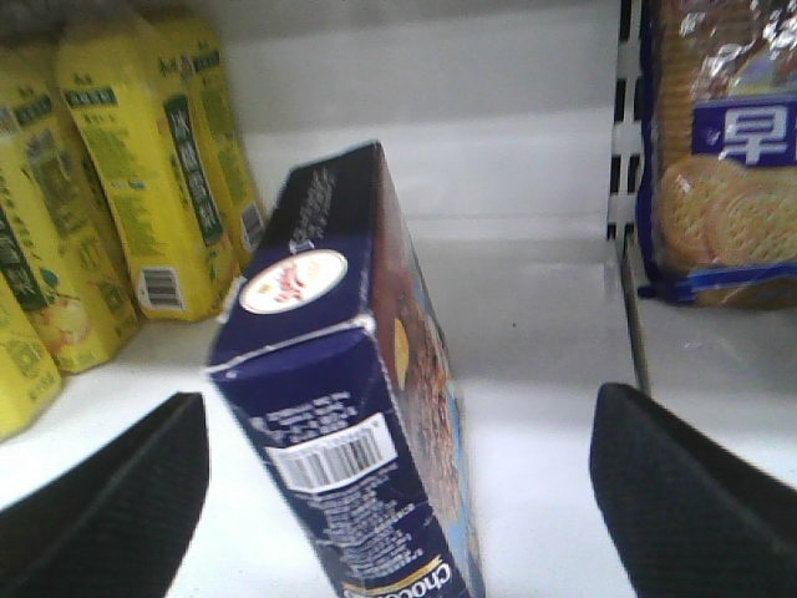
Query: To aim at the blue-banded biscuit pack at pixel x=722, y=150, where should the TCP go, across and up or down?
(a) 0.163 meters right / 0.020 meters up (b) 0.163 meters left / 0.020 meters up (c) 0.163 meters right / 0.020 meters down (d) 0.163 meters left / 0.020 meters down
Result: (a)
Query: What distance along the pointing axis separates the jaws from the blue-banded biscuit pack at pixel x=722, y=150?
(a) 0.917 meters (b) 0.340 meters (c) 0.207 meters (d) 0.558 meters
Result: (c)
